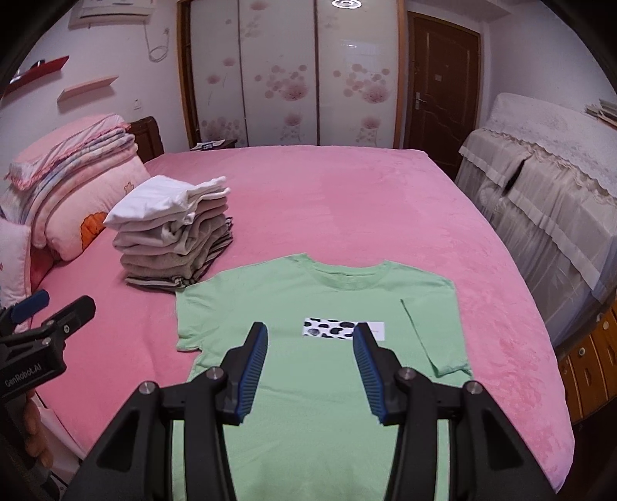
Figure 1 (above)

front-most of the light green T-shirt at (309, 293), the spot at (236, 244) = light green T-shirt at (309, 293)
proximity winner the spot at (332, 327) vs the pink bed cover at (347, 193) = spot at (332, 327)
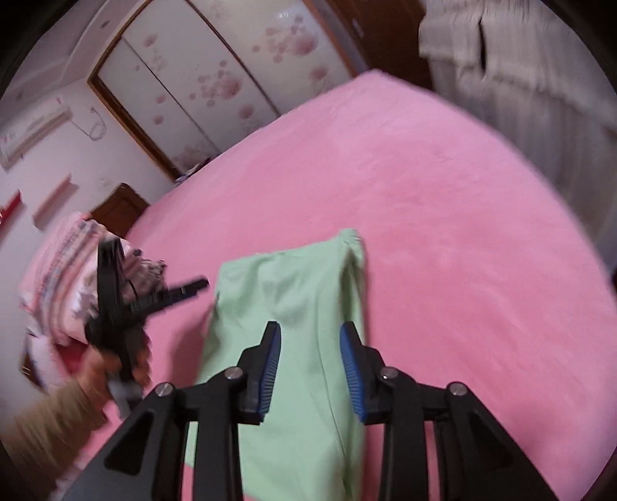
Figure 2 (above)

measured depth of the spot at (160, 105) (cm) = 150
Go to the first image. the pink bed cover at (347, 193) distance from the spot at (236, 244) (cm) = 43
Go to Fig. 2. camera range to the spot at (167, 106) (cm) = 153
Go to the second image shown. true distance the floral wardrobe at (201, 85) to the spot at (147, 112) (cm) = 68
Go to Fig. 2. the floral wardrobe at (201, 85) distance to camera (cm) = 141
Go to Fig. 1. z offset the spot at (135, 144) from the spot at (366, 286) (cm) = 34
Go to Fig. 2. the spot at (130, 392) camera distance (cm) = 20
